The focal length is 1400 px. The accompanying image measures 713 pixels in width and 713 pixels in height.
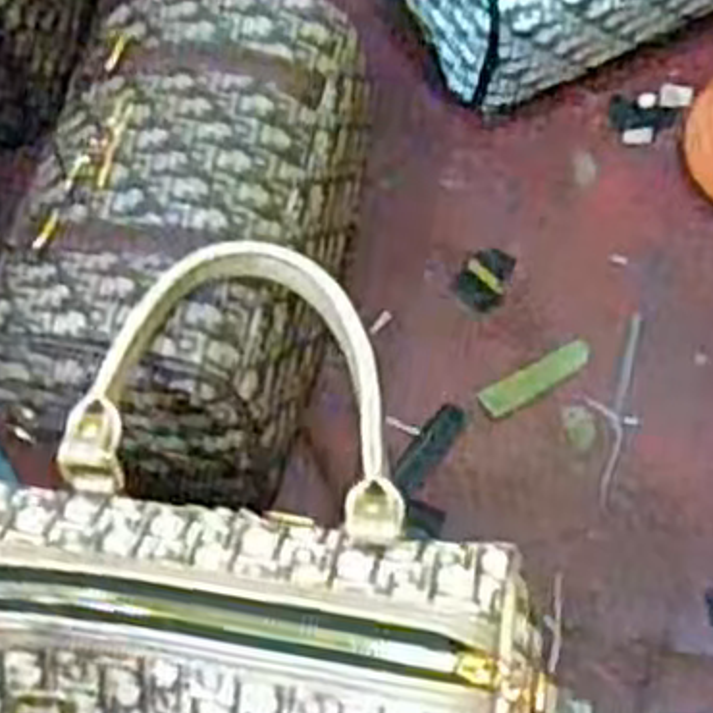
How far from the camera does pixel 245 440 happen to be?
58.2cm

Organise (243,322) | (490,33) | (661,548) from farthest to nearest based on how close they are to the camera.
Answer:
(490,33), (661,548), (243,322)

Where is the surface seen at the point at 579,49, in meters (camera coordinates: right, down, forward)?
(0.115, -0.159, 0.721)

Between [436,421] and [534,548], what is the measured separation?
3.05 inches

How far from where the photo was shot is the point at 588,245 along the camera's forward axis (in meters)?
0.731

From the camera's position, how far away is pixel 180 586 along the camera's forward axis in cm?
46.8

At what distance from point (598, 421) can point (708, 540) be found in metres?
0.077

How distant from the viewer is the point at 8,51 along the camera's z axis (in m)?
0.725

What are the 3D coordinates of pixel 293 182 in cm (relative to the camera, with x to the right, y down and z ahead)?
(-2.8, -7.7, 60.9)

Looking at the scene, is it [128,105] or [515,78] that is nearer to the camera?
[128,105]

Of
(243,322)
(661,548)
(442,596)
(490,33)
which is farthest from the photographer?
(490,33)

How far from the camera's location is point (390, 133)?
2.540 ft

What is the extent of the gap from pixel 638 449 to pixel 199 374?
22.6 centimetres

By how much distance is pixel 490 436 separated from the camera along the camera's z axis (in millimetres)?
670

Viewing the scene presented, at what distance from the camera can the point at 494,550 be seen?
485 mm

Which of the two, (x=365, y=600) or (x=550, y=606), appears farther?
(x=550, y=606)

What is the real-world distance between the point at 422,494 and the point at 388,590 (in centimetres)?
18.4

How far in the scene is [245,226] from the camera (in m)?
0.591

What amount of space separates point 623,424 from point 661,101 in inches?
8.13

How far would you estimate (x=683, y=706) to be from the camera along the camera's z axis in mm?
594

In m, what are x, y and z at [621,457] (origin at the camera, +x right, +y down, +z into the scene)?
(0.123, 0.047, 0.663)

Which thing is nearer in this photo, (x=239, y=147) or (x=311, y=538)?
(x=311, y=538)

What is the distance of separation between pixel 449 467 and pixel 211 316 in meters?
0.157
